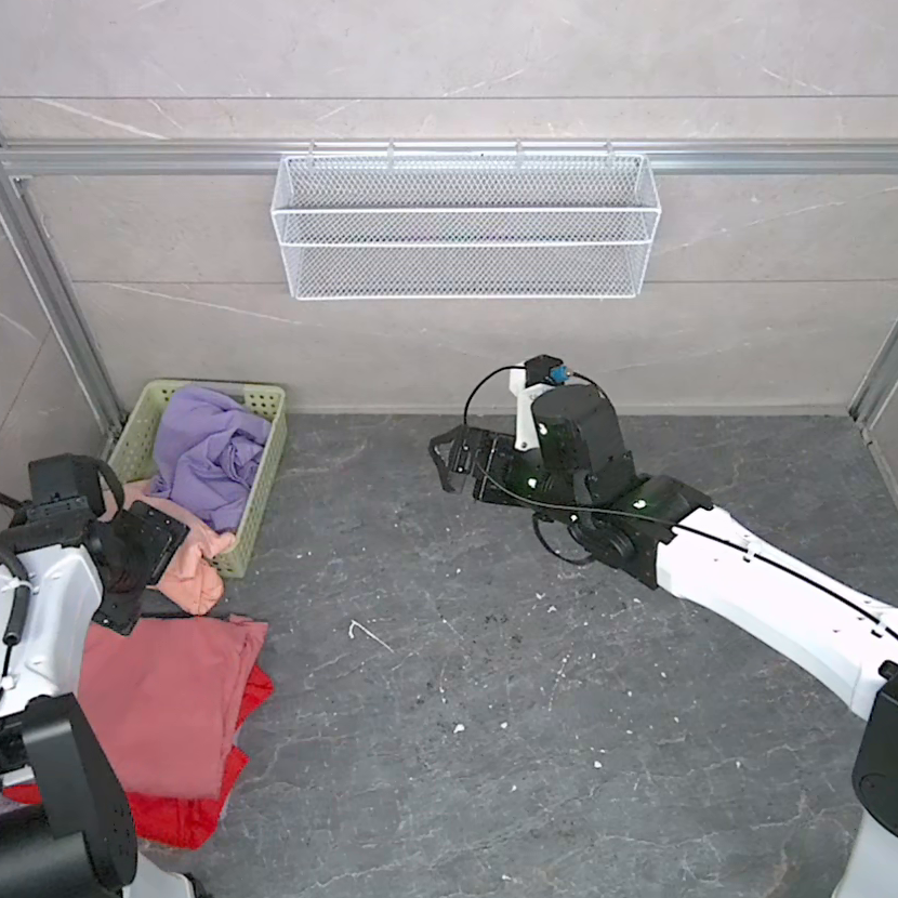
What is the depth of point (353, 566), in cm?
105.4
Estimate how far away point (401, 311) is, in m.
1.117
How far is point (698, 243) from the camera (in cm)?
103.8
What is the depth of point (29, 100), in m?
0.894
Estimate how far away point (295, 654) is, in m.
0.973
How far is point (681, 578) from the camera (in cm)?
59.4
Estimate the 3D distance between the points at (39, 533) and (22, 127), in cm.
57.1
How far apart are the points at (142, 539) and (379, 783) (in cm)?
36.7
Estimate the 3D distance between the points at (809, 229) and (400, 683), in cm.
77.5
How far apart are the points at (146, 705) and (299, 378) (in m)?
0.554
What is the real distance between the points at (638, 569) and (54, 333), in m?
0.896
